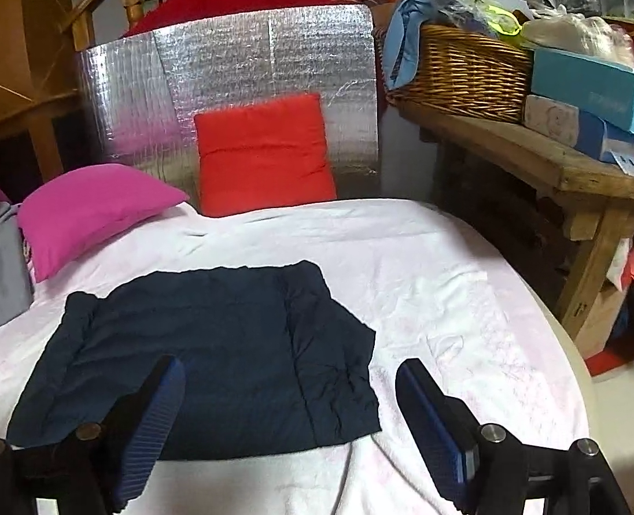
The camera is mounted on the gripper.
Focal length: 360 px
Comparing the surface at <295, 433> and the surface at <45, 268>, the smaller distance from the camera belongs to the surface at <295, 433>.
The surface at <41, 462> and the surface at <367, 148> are 1.226 meters apart.
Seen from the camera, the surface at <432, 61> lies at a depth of 0.699 meters.
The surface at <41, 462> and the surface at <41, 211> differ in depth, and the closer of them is the surface at <41, 462>.
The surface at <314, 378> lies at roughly 0.387 meters from the camera.
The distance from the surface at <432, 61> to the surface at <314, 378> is 0.718 meters.
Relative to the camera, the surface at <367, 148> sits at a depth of 1.180 meters.
